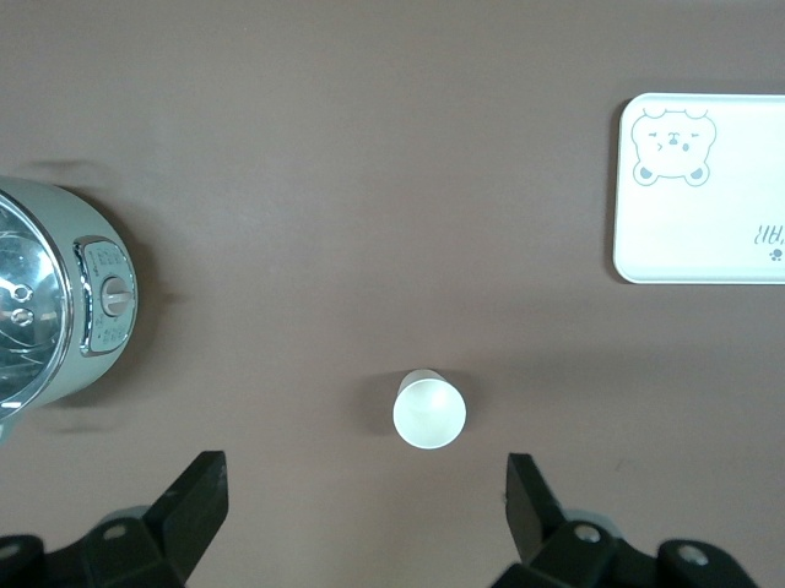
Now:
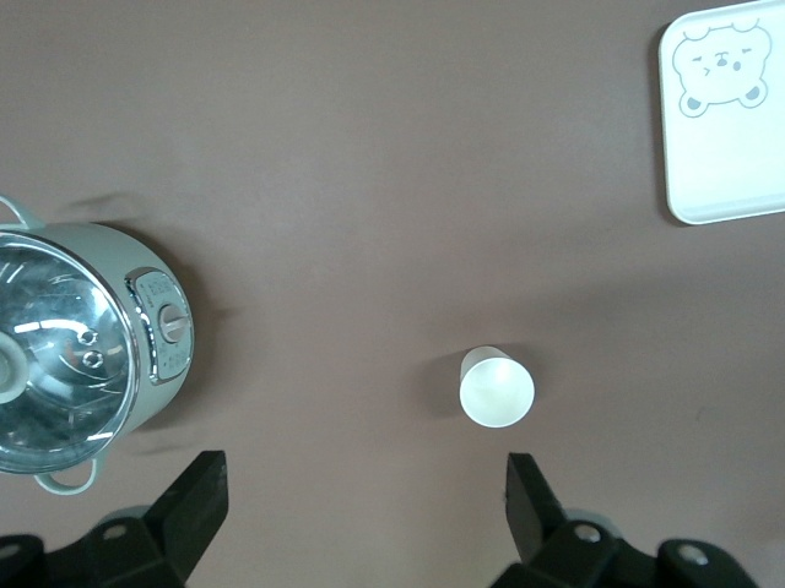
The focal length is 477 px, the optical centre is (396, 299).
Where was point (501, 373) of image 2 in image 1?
[437, 396]
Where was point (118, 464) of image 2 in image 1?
[27, 440]
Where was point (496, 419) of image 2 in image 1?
[424, 440]
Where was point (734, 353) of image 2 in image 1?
[657, 410]
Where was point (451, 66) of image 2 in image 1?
[433, 99]
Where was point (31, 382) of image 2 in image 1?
out of view
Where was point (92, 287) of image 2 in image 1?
[39, 248]
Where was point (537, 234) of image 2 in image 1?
[491, 269]
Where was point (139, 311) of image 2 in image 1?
[83, 281]
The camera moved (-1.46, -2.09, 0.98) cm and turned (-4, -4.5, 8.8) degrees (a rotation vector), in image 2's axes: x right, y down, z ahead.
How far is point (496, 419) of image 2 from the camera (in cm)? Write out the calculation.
Same point in image 1: (424, 440)
Lens distortion: small
With the camera's turn undone = (424, 440) rotated by (4, 4.5, -8.8) degrees = (480, 397)
Parallax in y = 397 - 419 = -22 px
Pixels from centre = 397 - 299 = 98 px
Depth = (focal length × move down - pixels from centre × move ahead) / parallax = (477 × (-2.09) - 98 × 0.98) / (-22) = (-996.93 - 96.04) / (-22) = -1092.97 / (-22) = 49.7 cm
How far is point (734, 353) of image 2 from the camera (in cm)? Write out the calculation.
Same point in image 1: (657, 410)
Lens distortion: small
With the camera's turn undone = (657, 410) rotated by (4, 4.5, -8.8) degrees = (717, 335)
Parallax in y = 335 - 353 = -18 px
Pixels from centre = 335 - 299 = 36 px
Depth = (focal length × move down - pixels from centre × move ahead) / parallax = (477 × (-2.09) - 36 × 0.98) / (-18) = (-996.93 - 35.28) / (-18) = -1032.21 / (-18) = 57.3 cm
